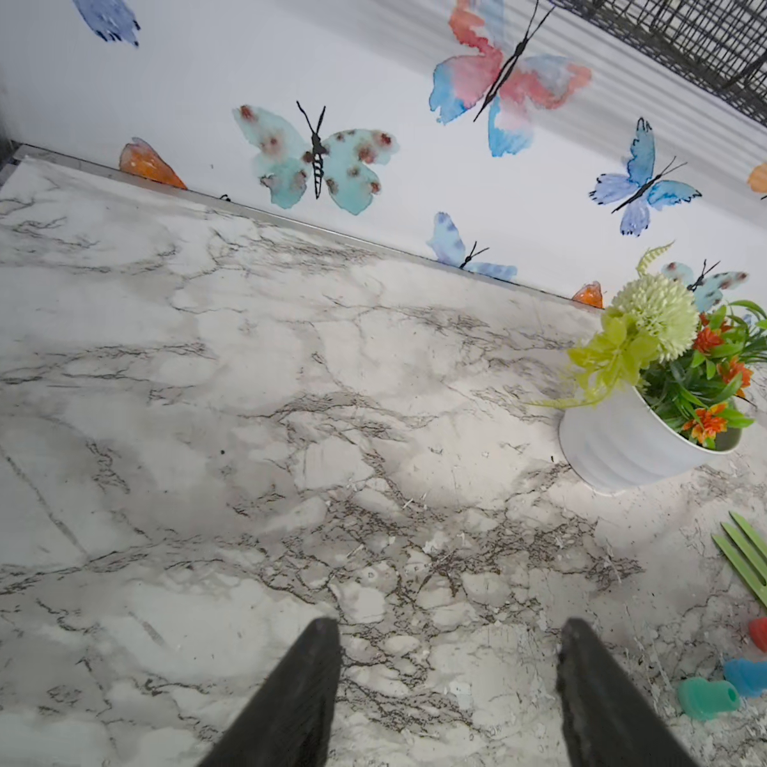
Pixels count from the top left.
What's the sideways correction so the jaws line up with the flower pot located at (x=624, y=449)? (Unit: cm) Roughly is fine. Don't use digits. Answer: right: fifteen centimetres
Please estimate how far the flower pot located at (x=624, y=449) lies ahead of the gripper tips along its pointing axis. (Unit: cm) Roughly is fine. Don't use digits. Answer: twenty-four centimetres
